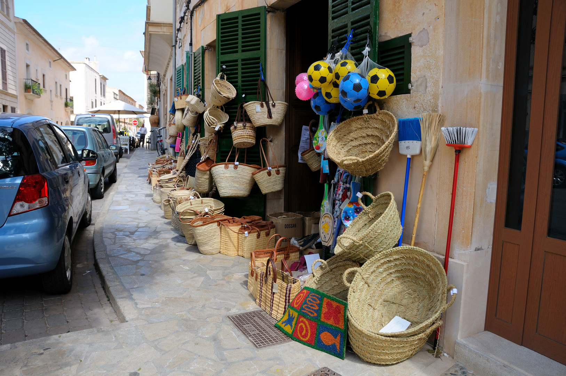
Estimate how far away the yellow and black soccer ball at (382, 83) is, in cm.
332.0
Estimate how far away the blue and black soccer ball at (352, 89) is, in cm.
339.6
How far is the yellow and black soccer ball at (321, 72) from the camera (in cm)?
376.2
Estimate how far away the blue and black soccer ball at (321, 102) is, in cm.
417.6
